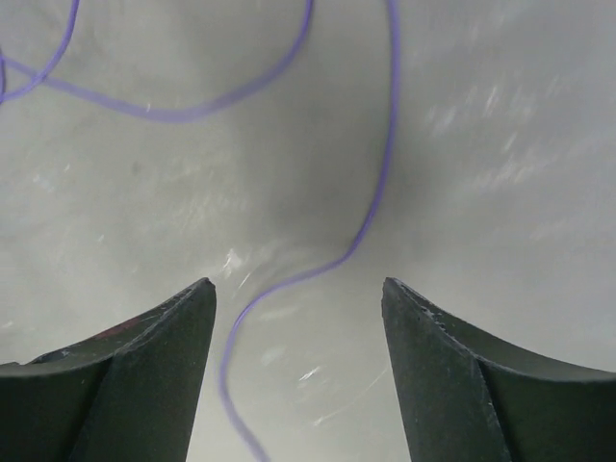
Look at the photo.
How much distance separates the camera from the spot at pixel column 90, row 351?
Around 7.8cm.
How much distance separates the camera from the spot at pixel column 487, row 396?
Around 6.4cm.
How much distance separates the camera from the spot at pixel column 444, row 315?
Around 10.4cm.
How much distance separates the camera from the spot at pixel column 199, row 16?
Around 14.7cm.
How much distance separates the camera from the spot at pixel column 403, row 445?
Around 20.7cm.
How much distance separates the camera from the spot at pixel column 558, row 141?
Around 13.8cm.
